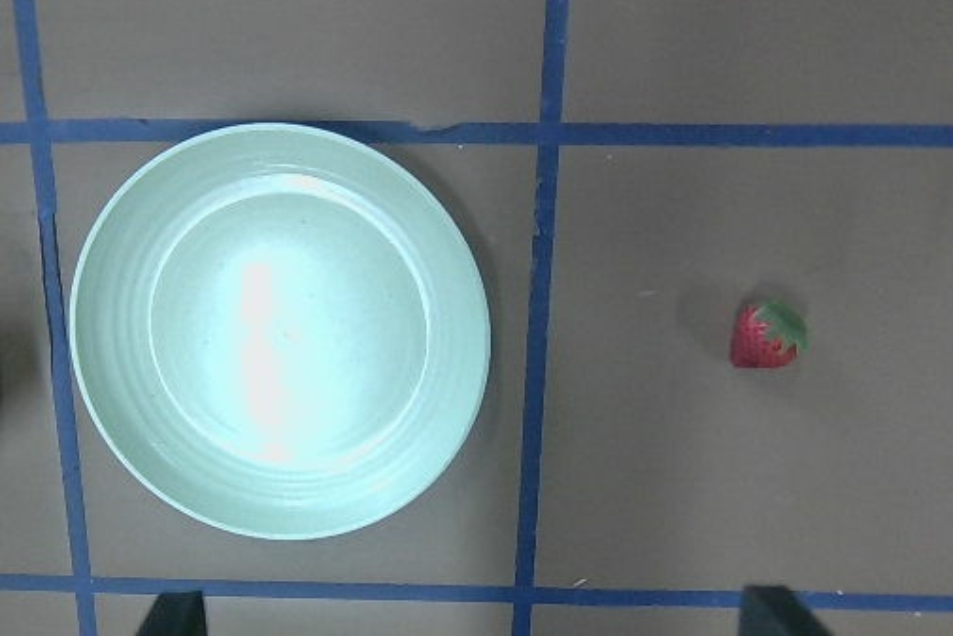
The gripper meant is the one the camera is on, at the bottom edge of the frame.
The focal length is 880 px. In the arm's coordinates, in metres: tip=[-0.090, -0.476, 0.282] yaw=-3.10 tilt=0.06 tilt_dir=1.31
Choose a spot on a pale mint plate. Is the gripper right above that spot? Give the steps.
Pale mint plate: pixel (282, 314)
Where the gripper would land: (454, 326)
Error right in the picture ~ -0.083 m
Error up in the picture ~ 0.005 m
Picture right, in the arm's axes = (cos(yaw), sin(yaw)) = (cos(-3.10), sin(-3.10)) = (-0.999, -0.042)
Picture up, in the arm's axes = (-sin(yaw), cos(yaw)) = (0.042, -0.999)
Move = error right * picture right + error up * picture up = -0.083 * (-0.999, -0.042) + 0.005 * (0.042, -0.999) = (0.083, -0.002) m
New position = tip + move = (-0.090, -0.476) + (0.083, -0.002) = (-0.007, -0.478) m
Length of the move = sqrt(0.083**2 + (-0.002)**2) = 0.083 m
Lined up (within 0.02 m)? 0.083 >= 0.02, so no
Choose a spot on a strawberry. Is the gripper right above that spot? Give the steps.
Strawberry: pixel (772, 333)
Where the gripper would land: (454, 326)
Error right in the picture ~ 0.143 m
Error up in the picture ~ -0.002 m
Picture right, in the arm's axes = (cos(yaw), sin(yaw)) = (cos(-3.10), sin(-3.10)) = (-0.999, -0.042)
Picture up, in the arm's axes = (-sin(yaw), cos(yaw)) = (0.042, -0.999)
Move = error right * picture right + error up * picture up = 0.143 * (-0.999, -0.042) + (-0.002) * (0.042, -0.999) = (-0.143, -0.004) m
New position = tip + move = (-0.090, -0.476) + (-0.143, -0.004) = (-0.233, -0.480) m
Length of the move = sqrt((-0.143)**2 + (-0.004)**2) = 0.143 m
Lined up (within 0.02 m)? 0.143 >= 0.02, so no
